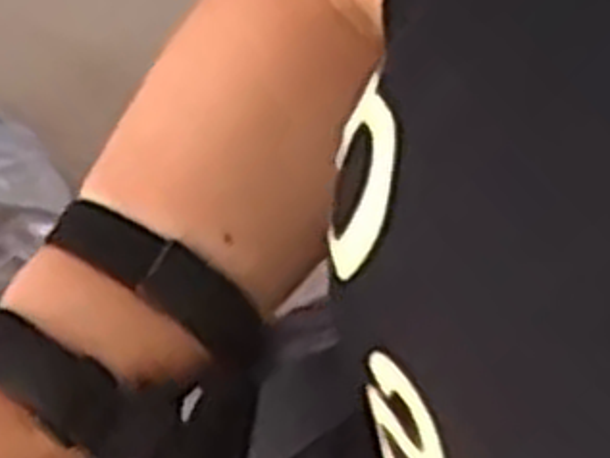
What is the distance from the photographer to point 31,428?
414 millimetres

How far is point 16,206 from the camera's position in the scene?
1.166 meters

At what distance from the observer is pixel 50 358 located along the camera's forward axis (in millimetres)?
422

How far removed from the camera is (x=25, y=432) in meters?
0.414

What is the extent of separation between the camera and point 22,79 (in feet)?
5.196

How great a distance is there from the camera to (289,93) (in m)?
0.441

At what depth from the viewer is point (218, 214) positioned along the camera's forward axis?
44.4 centimetres
